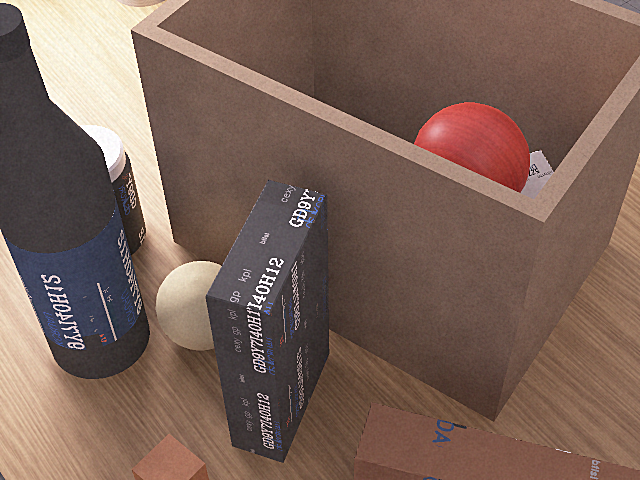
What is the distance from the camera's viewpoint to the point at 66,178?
0.577m

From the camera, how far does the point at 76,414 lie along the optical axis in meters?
0.704

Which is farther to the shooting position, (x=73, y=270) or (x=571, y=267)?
(x=571, y=267)

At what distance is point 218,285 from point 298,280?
5.4 centimetres

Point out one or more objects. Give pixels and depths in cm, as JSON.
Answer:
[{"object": "ball", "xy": [187, 305], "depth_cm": 69.1}]

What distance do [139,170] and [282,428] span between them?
0.316 meters

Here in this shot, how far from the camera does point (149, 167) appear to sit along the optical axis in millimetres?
862

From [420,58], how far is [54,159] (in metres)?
0.324

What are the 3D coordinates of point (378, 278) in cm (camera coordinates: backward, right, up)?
(-66.0, 4.0, -2.6)

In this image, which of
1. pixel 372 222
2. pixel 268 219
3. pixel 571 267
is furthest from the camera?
pixel 571 267

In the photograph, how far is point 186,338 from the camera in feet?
2.297

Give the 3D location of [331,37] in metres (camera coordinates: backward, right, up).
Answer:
(-0.813, 0.010, 0.170)

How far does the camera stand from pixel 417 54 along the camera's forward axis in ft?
2.519

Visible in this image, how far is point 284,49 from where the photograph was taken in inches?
31.34

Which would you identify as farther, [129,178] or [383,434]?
[129,178]

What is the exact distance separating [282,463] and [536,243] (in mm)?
253

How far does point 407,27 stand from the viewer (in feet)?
2.476

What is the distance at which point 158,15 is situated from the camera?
64.7cm
